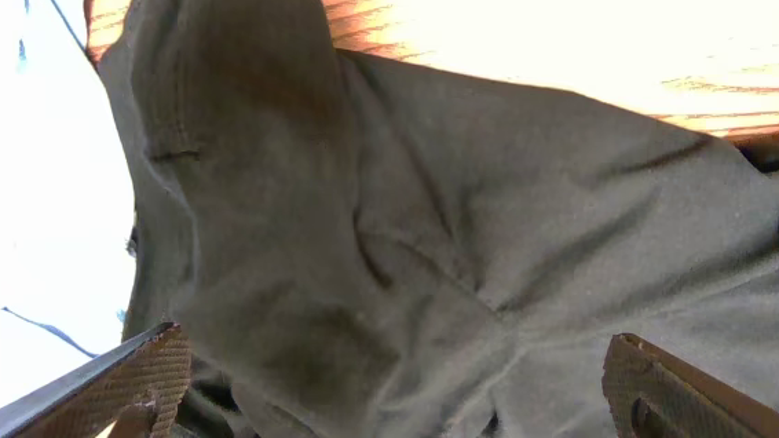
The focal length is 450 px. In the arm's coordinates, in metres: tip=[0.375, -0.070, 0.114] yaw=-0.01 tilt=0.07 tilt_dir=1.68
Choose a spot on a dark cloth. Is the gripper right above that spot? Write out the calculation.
Dark cloth: at (412, 230)
Spot straight below the gripper: (400, 167)
Gap right in the image ≈ 0.006 m
Gap up in the image ≈ -0.034 m
Image right, in the arm's axes = (cos(yaw), sin(yaw)) = (cos(-0.01), sin(-0.01)) = (1.000, -0.010)
Image up, in the arm's axes = (-sin(yaw), cos(yaw)) = (0.010, 1.000)
Move = gap right × image right + gap up × image up = 0.006 × (1.000, -0.010) + (-0.034) × (0.010, 1.000) = (0.006, -0.034) m
New position = tip + move = (0.375, -0.070) + (0.006, -0.034) = (0.381, -0.104) m
Length of the move = √(0.006² + (-0.034)²) = 0.035 m
Lined up (within 0.02 m)? 0.035 ≥ 0.02, so no
